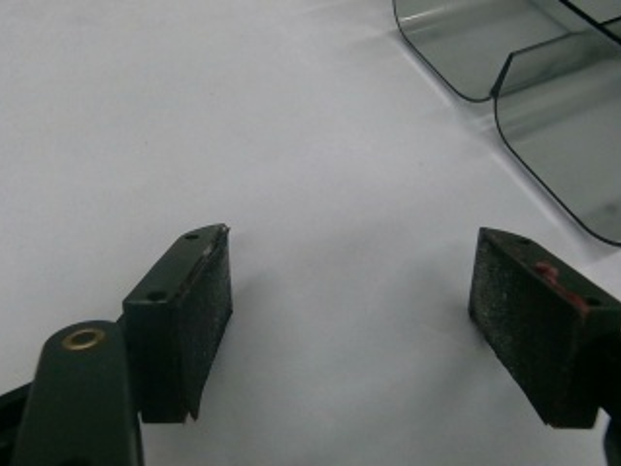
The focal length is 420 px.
Measure how much further back point x=398, y=72 is relative to point x=94, y=251. (Unit: centimetres)
Approximately 3.7 centimeters.
Measure how much further back point x=470, y=270 is relative to point x=495, y=280. (Unit: centimetres)
Approximately 3.0 centimeters.
Measure how much further back point x=616, y=175 is relative to point x=264, y=377. (Unit: centimetres)
Approximately 2.8 centimeters.
What's the depth to point x=264, y=344, in centimetres?
Approximately 10.3 centimeters.
How far off is point x=264, y=377 from point x=398, y=72, in centimetres?
Approximately 11.5 centimeters.
